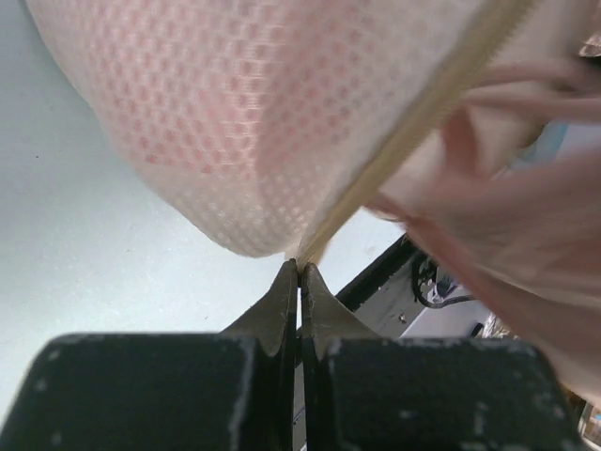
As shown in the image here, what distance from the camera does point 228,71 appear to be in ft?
0.37

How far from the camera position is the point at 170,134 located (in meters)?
0.12

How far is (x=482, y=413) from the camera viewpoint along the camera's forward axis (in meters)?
0.03

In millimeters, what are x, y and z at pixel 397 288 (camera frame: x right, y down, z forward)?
(111, 71, 432)

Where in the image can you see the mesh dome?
(235,122)

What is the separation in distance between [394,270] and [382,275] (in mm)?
21

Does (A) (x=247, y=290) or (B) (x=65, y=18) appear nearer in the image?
(B) (x=65, y=18)

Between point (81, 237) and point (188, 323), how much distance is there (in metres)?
0.09

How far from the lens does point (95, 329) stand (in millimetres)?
185

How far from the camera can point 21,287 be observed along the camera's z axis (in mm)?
154

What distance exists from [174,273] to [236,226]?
8.8 cm

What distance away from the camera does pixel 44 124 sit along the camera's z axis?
14.1cm

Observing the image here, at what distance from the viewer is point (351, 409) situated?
31 millimetres

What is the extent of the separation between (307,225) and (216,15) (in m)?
0.08

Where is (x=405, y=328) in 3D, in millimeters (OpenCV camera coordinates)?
(135, 133, 486)

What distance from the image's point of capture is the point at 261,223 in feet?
0.45

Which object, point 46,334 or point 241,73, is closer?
point 241,73

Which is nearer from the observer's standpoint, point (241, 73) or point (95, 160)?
point (241, 73)
